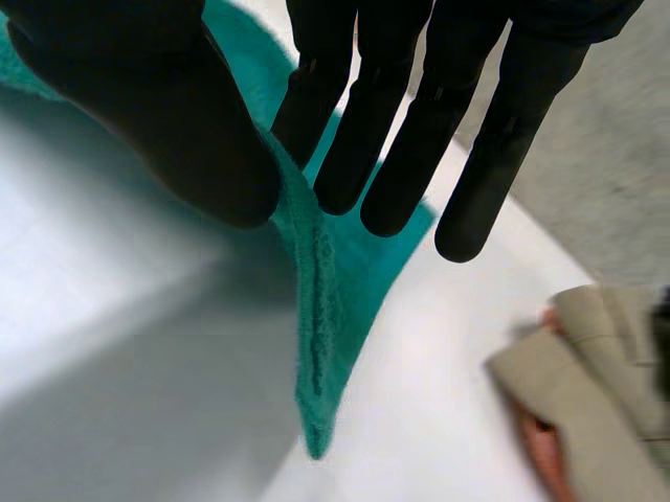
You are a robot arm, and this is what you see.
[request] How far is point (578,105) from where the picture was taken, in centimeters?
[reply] 53.8 centimetres.
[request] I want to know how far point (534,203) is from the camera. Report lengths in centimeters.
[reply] 60.0 centimetres.
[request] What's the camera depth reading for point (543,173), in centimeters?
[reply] 58.2 centimetres.
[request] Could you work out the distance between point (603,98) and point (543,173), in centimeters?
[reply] 11.4 centimetres.
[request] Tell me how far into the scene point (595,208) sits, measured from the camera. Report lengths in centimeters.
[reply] 55.7 centimetres.
